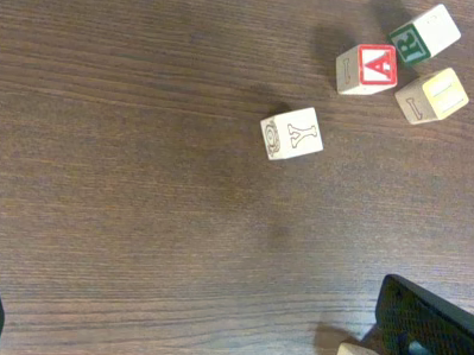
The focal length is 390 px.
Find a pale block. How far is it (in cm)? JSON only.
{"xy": [290, 128], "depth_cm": 26.2}
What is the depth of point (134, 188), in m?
0.275
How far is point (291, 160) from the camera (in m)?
0.294
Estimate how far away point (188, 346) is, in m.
0.277
